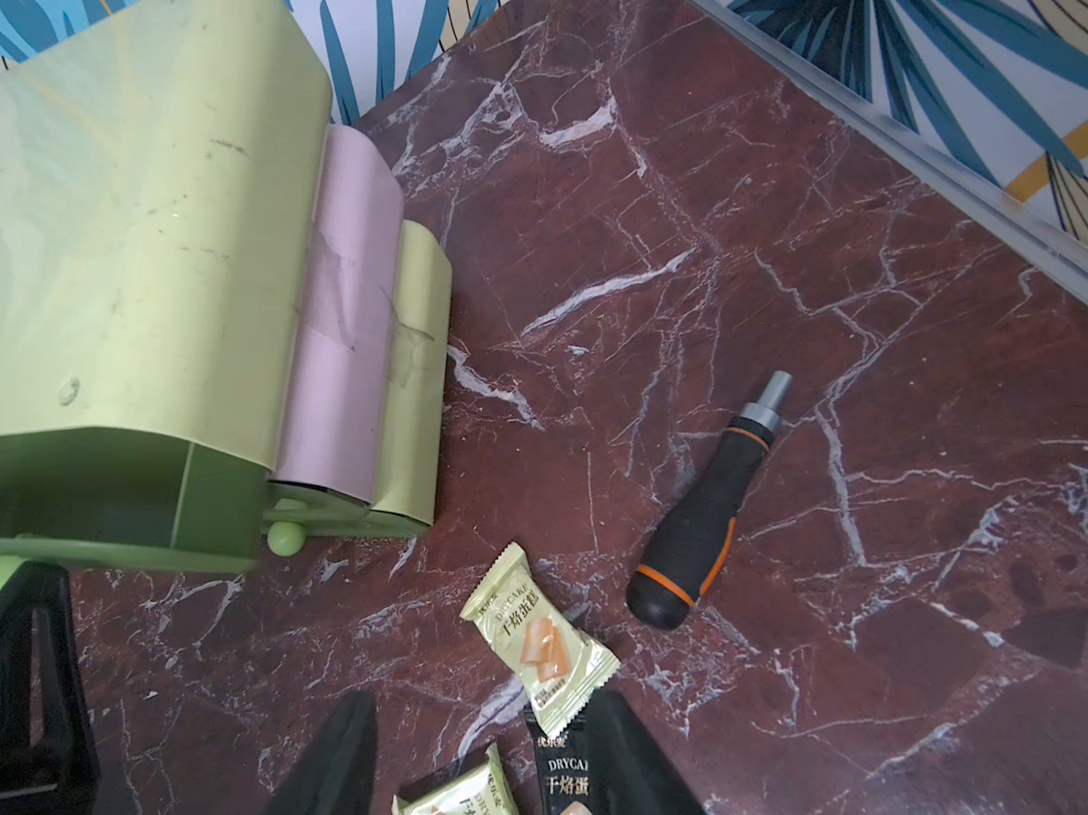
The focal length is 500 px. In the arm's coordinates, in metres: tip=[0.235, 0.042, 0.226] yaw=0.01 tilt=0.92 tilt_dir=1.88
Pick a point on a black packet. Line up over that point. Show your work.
Black packet: pixel (560, 756)
Going straight down, the gripper lands at: (620, 678)
Gap right in the picture ≈ -0.033 m
Gap up in the picture ≈ -0.036 m
Picture right, in the arm's axes = (cos(yaw), sin(yaw)) = (cos(0.01), sin(0.01)) = (1.000, 0.010)
Picture up, in the arm's axes = (-sin(yaw), cos(yaw)) = (-0.010, 1.000)
Move = gap right * picture right + gap up * picture up = -0.033 * (1.000, 0.010) + (-0.036) * (-0.010, 1.000) = (-0.033, -0.036) m
Target = tip + move = (0.235, 0.042) + (-0.033, -0.036) = (0.202, 0.006) m
Distance to move = sqrt((-0.033)^2 + (-0.036)^2) = 0.049 m
Lined up before the move (within 0.02 m)? 0.049 >= 0.02, so no
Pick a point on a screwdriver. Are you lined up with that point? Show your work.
Screwdriver: pixel (688, 548)
Going straight down, the gripper lands at: (620, 678)
Gap right in the picture ≈ 0.045 m
Gap up in the picture ≈ 0.059 m
Picture right, in the arm's axes = (cos(yaw), sin(yaw)) = (cos(0.01), sin(0.01)) = (1.000, 0.010)
Picture up, in the arm's axes = (-sin(yaw), cos(yaw)) = (-0.010, 1.000)
Move = gap right * picture right + gap up * picture up = 0.045 * (1.000, 0.010) + 0.059 * (-0.010, 1.000) = (0.044, 0.059) m
Target = tip + move = (0.235, 0.042) + (0.044, 0.059) = (0.279, 0.101) m
Distance to move = sqrt(0.044^2 + 0.059^2) = 0.074 m
Lined up (within 0.02 m)? 0.074 >= 0.02, so no
